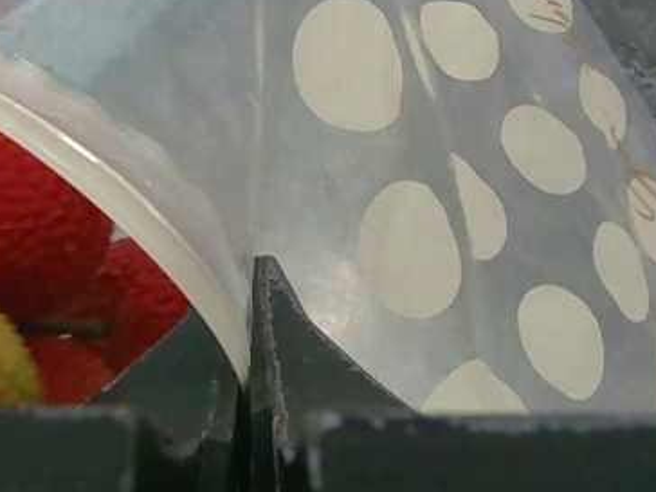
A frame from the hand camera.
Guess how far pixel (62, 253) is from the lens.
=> 0.121 m
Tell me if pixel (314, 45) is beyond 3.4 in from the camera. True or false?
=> true
